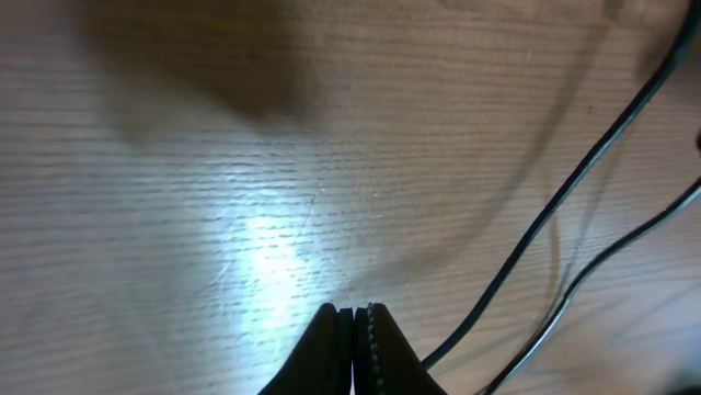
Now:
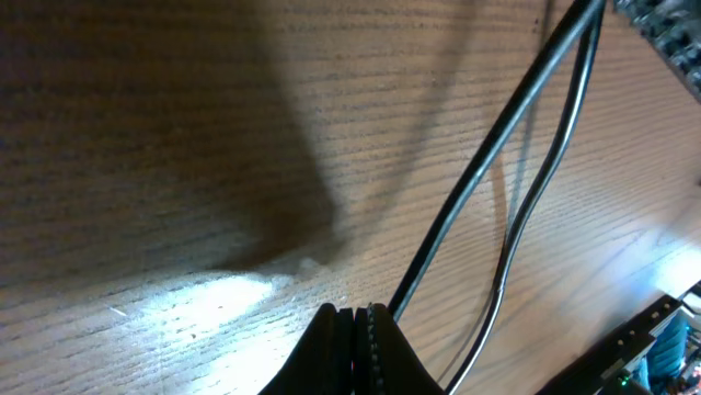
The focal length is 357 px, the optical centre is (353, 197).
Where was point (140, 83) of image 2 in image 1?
[394, 132]
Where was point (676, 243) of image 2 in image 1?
out of view
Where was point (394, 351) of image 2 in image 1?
on the gripper
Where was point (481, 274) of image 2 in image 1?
[545, 277]
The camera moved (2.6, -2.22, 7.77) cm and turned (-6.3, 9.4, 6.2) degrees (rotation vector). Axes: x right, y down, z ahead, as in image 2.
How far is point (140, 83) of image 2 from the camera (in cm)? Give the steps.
Match in image 1: (394, 132)
Lens distortion: small
With the camera's turn undone = (394, 132) rotated by (6.3, -9.4, -6.2) degrees = (326, 90)
Disparity in x = 326 - 140 = 186 px
Pixels from centre = 326 - 353 = -27 px
Depth = (focal length · move right - pixels from centre · move ahead) / disparity = (357 · 2.6 - (-27) · 7.77) / 186 = (928.2 - (-209.79)) / 186 = 1137.99 / 186 = 6.1 cm
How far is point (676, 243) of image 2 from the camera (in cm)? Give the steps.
Match in image 1: out of view, so can't triangulate
Estimated depth ≈ 36.8 cm
